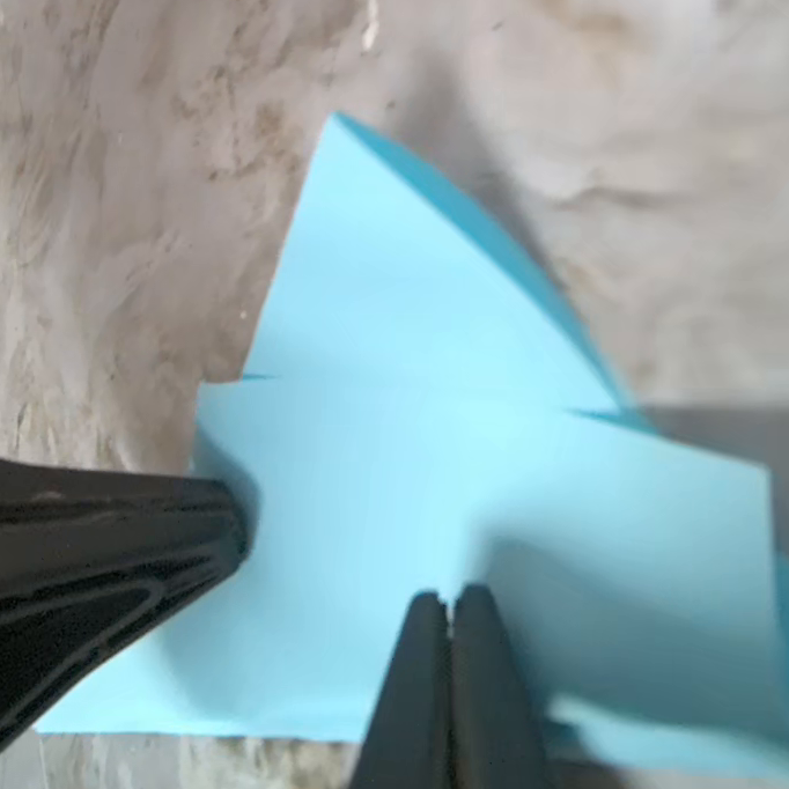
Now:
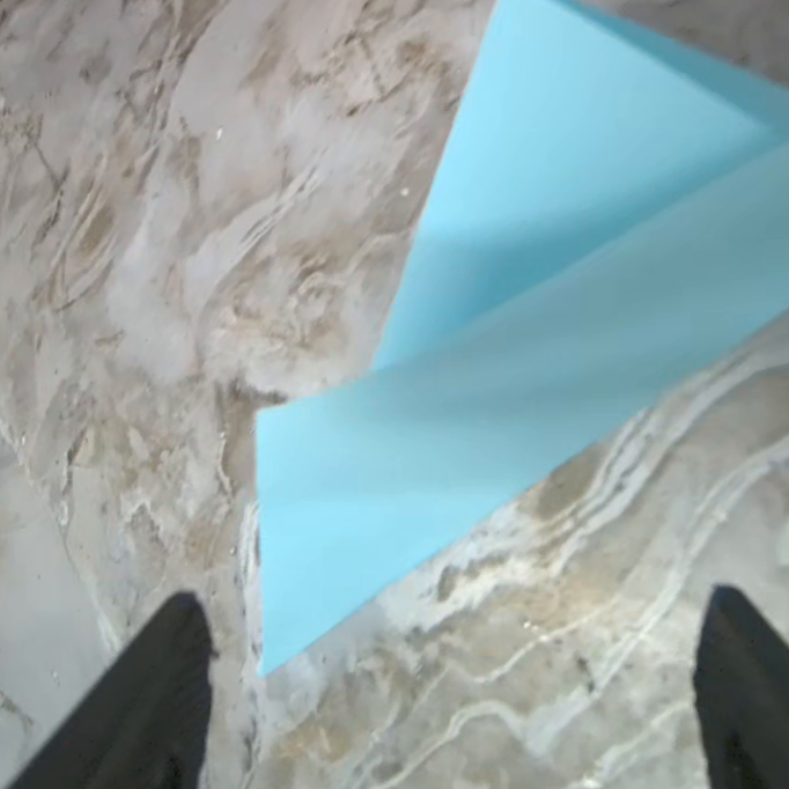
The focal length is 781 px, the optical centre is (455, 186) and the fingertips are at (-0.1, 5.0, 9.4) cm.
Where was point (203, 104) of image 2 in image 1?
[111, 96]
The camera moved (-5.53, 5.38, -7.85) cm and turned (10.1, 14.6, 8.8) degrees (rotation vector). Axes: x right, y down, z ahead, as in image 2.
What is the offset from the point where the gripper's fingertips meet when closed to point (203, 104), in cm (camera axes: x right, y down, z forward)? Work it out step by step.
Same point in image 1: (111, 96)
Lens distortion: small
Without the rotation = (111, 96) rotated by (-10.1, -14.6, -8.8) degrees = (-164, 311)
Shift in x = -164 - 203 = -367 px
Pixels from centre = -164 - 455 = -619 px
Depth = (focal length * move right - pixels from centre * move ahead) / shift = (781 * (-5.53) - (-619) * (-7.85)) / (-367) = (-4318.93 - 4859.15) / (-367) = -9178.08 / (-367) = 25.0 cm
Right of the camera ~ -8.1 cm
Down from the camera ~ -2.4 cm
From the fingertips = (right, down, depth) - fingertips = (-8.1, -2.4, 25.0) - (-0.1, 5.0, 9.4) = (-8.0, -7.4, 15.6) cm
Is that point where the fingertips would close? no
